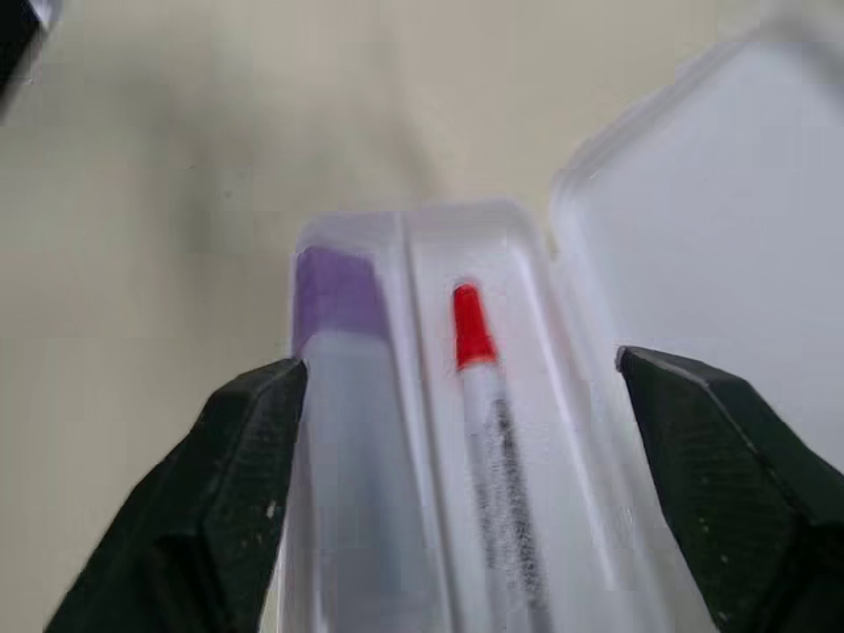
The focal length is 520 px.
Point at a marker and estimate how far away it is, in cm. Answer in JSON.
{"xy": [514, 570], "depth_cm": 14.0}
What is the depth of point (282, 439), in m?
0.086
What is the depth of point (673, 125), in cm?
15.4
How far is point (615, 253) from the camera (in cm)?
16.3
